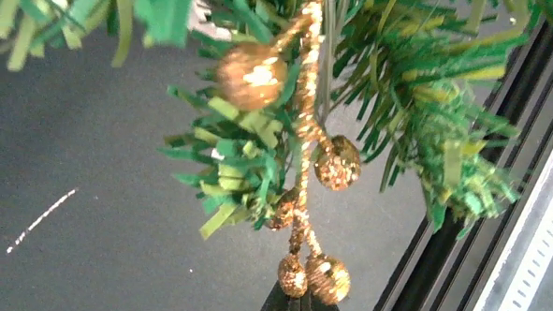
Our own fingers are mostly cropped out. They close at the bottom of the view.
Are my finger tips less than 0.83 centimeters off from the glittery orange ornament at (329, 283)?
no
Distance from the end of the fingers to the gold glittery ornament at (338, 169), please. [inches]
1.5 inches
